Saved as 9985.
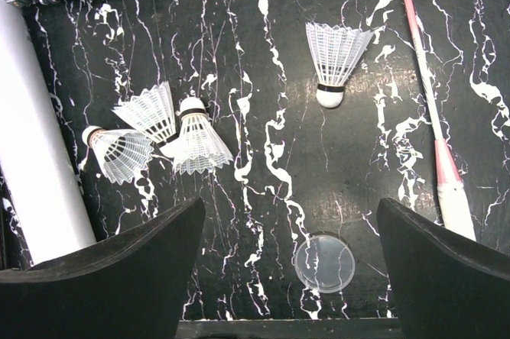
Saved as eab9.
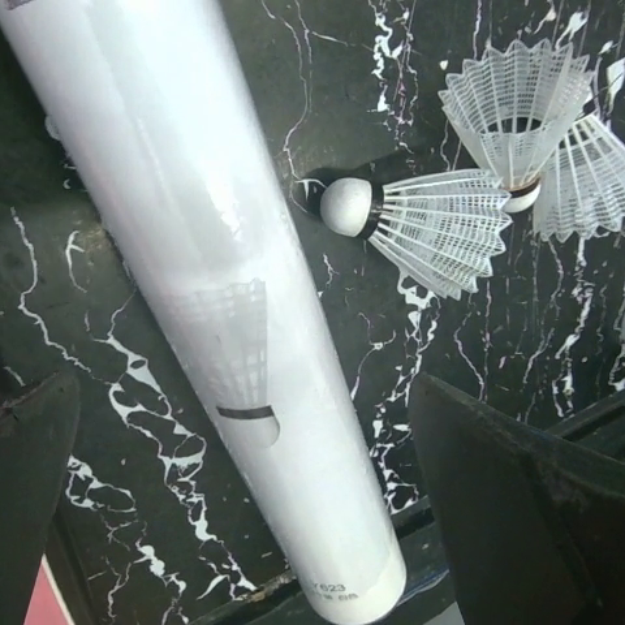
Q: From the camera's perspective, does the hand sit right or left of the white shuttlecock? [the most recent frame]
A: left
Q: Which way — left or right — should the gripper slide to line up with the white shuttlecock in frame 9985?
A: right
